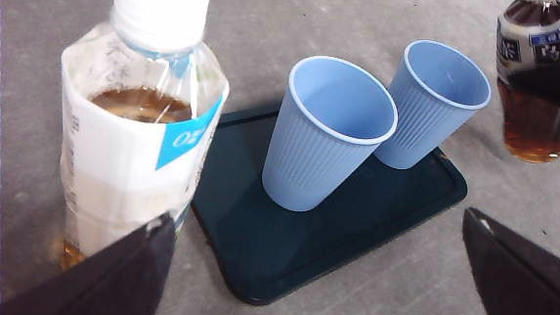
Is the robot's tool lined up with the jasmine bottle, allowing 40 millimetres of error?
[A] No
[B] Yes
Answer:
A
tcp to the jasmine bottle along the approach axis, how far
[A] 47 millimetres
[B] 78 millimetres
Answer:
A
